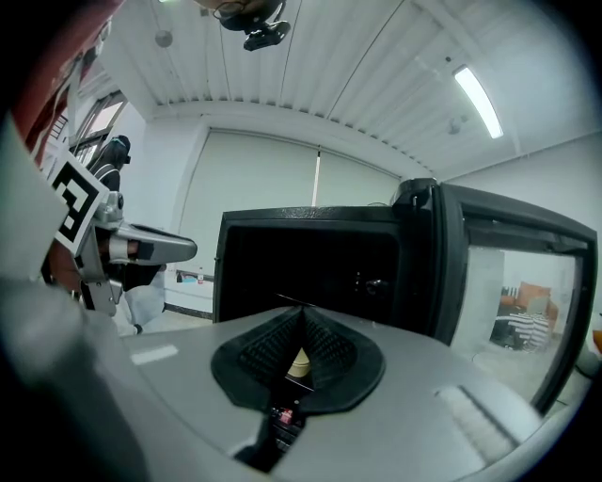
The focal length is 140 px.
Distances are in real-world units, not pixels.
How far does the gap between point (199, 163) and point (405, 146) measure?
10.834ft

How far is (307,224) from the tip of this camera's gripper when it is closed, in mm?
113

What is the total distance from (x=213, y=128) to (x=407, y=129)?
2960mm

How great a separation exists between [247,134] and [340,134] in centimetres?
139.3

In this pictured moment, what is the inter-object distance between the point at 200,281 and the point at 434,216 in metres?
2.043

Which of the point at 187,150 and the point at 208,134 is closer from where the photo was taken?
the point at 187,150

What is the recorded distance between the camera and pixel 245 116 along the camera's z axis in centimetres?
153.5

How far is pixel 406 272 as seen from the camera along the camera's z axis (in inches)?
4.99

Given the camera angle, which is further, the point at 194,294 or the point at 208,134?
the point at 208,134

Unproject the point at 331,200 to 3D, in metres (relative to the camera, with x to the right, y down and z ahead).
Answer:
(0.410, -0.551, 2.033)

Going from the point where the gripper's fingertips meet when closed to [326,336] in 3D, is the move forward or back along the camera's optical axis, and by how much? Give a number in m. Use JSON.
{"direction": "back", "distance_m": 0.030}

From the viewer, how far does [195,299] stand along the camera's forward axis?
1.414 metres

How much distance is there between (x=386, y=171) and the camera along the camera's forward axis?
2.318 meters

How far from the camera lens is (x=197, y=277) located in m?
1.493

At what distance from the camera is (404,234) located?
0.134 metres

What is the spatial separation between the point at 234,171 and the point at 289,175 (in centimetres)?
75.6

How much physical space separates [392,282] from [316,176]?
2080mm

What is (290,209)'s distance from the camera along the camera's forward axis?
21.1cm

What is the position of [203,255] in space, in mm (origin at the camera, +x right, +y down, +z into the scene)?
(-1271, 231, 1579)

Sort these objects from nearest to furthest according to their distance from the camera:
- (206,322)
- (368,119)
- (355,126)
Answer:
1. (206,322)
2. (368,119)
3. (355,126)

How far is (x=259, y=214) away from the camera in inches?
9.50

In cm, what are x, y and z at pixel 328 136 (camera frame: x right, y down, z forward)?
(37.1, -149.1, 183.6)

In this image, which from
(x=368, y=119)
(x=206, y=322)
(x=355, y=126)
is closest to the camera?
(x=206, y=322)

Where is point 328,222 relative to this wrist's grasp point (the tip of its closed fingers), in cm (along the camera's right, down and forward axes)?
(3.9, -7.2, 7.3)

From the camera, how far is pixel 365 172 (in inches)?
86.54

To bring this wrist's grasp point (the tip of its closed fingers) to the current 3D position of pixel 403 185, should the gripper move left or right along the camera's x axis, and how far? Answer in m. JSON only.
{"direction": "right", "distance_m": 0.101}

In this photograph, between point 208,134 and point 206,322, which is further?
point 208,134
